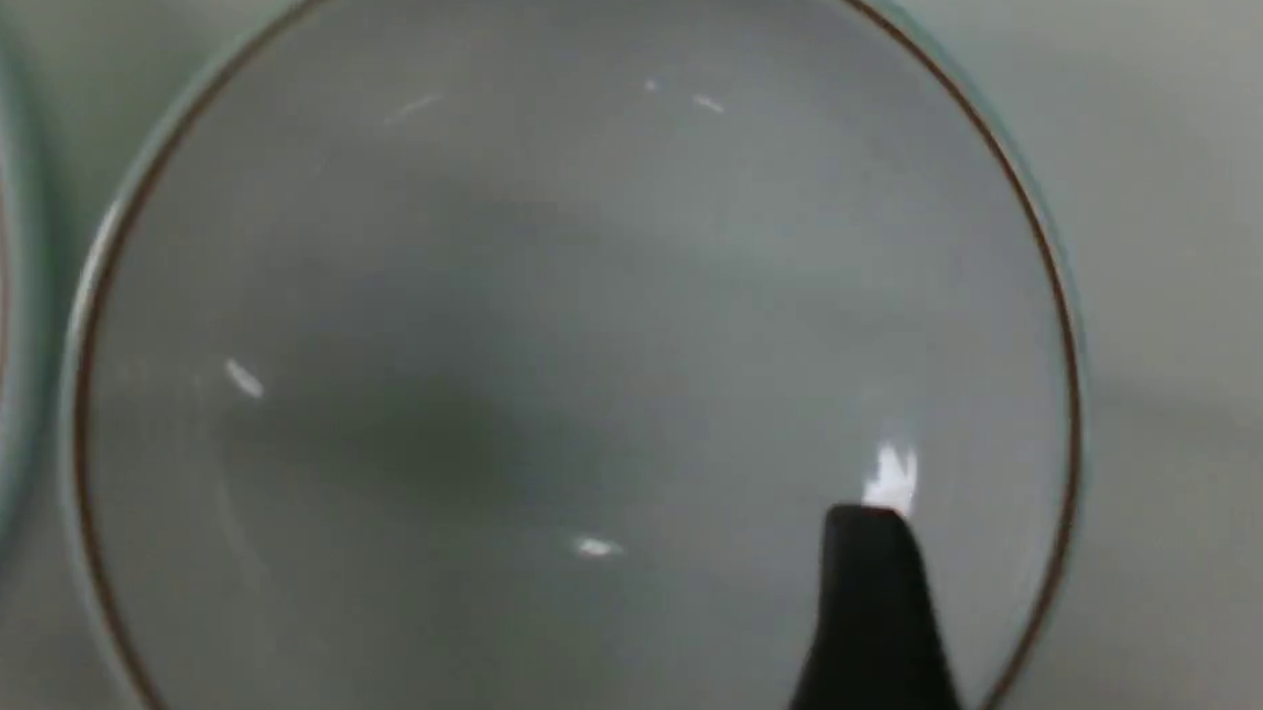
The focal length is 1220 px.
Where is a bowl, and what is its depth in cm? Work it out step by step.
Position in the image: (571, 338)
Opposite edges: (75, 322), (1076, 322)
Apparent size = 1076 − 75 = 1001 px
Actual size ≈ 15.6 cm
Distance = focal length × actual size / apparent size = 1220 × 15.6 / 1001 = 19.0 cm
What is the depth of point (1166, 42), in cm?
20.3
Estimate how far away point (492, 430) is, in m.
0.193
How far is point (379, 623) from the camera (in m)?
0.192
